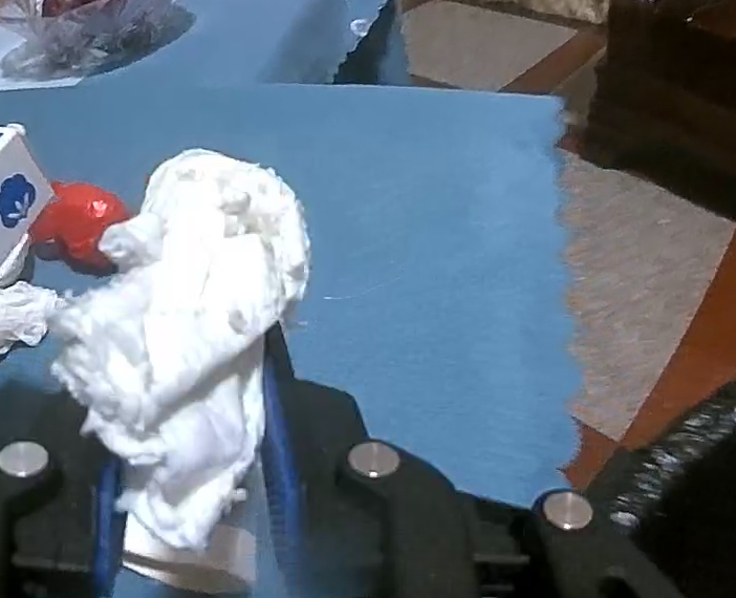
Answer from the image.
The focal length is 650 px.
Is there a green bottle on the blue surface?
No, there isn't.
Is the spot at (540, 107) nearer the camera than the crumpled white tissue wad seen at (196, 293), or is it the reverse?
The crumpled white tissue wad seen at (196, 293)
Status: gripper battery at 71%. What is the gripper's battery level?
The gripper's battery is at 71%.
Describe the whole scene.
A black gripper with blue-lined fingers holds a crumpled white wad over a blue surface with a jagged edge. To the left are a shiny red object, part of a white box with a blue mark and another bit of white material. A patterned floor in grey and reddish brown shows on the right.
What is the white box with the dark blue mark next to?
A shiny red object.
